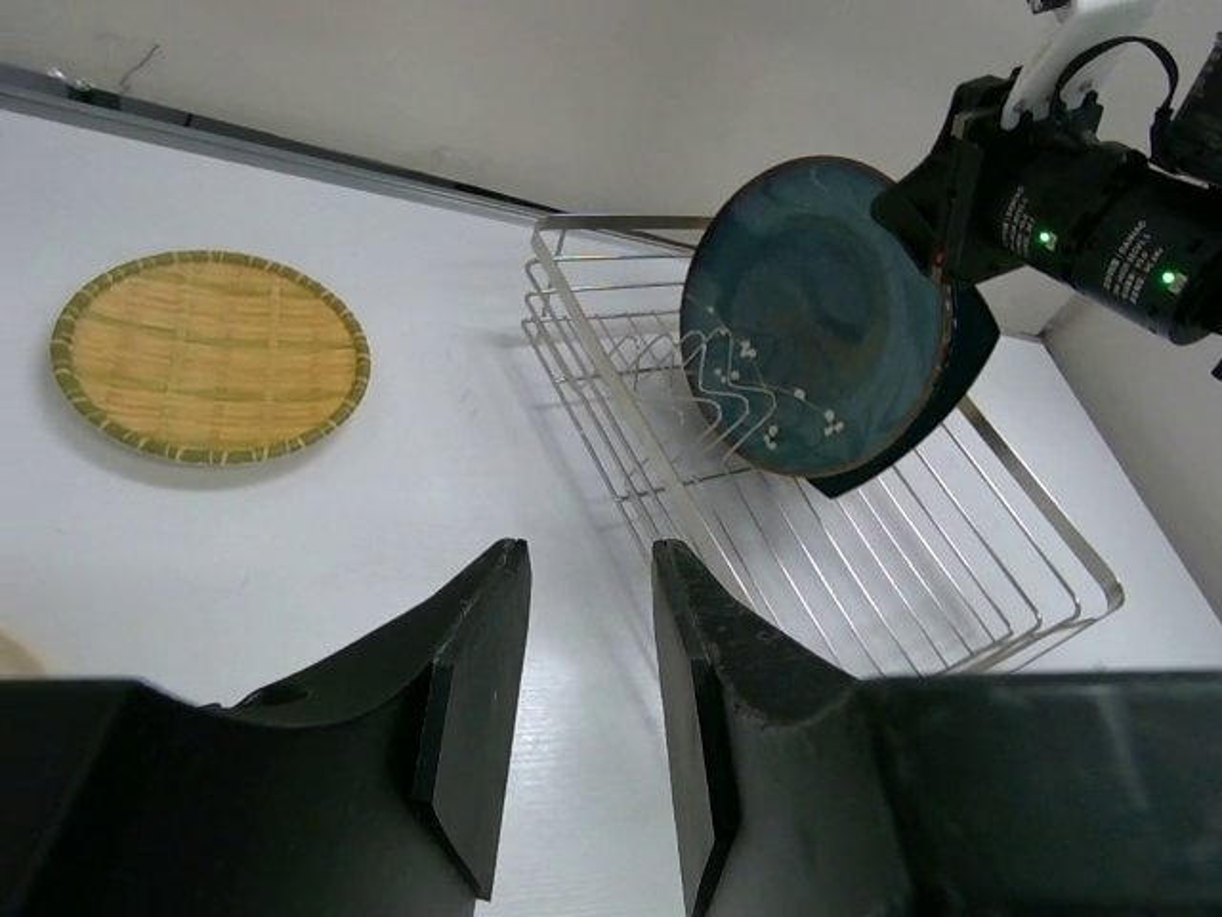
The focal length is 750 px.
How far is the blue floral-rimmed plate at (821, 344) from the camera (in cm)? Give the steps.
Real size ≈ 21.3 cm
Edges: (725, 206), (912, 446)
Size in the image = √((912 − 725)² + (446 − 206)²) = 304 px
Depth = focal length × real size ÷ size in the image = 750 × 21.3 ÷ 304 = 52.5 cm
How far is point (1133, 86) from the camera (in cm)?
73.0
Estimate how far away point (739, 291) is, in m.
0.546
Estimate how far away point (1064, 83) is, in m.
0.327
